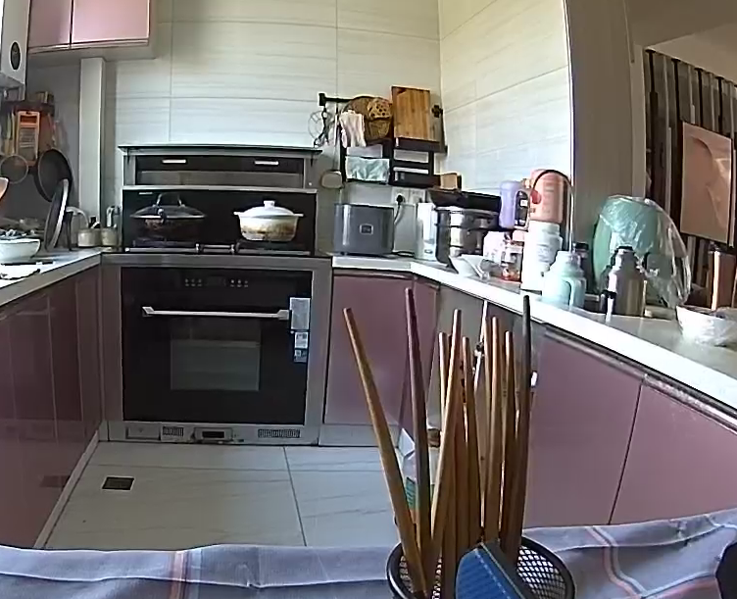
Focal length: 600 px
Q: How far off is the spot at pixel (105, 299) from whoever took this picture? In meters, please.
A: approximately 2.23 metres
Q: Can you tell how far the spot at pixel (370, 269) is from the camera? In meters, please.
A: approximately 2.43 metres
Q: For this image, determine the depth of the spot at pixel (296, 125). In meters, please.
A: approximately 2.88 metres
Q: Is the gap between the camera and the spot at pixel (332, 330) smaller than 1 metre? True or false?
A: false
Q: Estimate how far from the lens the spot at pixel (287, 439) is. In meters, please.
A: approximately 2.50 metres
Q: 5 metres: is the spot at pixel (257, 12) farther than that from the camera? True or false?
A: false
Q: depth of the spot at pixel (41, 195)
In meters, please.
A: approximately 2.42 metres
